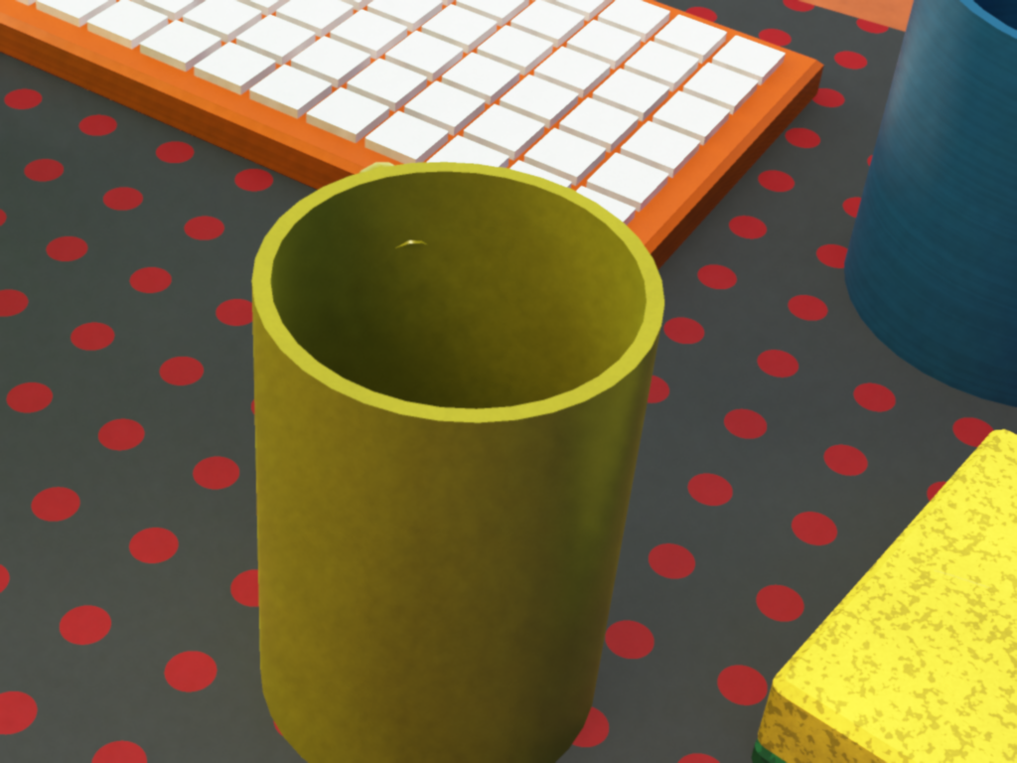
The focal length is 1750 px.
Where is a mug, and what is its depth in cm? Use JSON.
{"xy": [435, 513], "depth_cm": 27.8}
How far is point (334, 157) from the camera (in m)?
0.463
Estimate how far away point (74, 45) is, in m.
0.492
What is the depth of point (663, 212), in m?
0.455
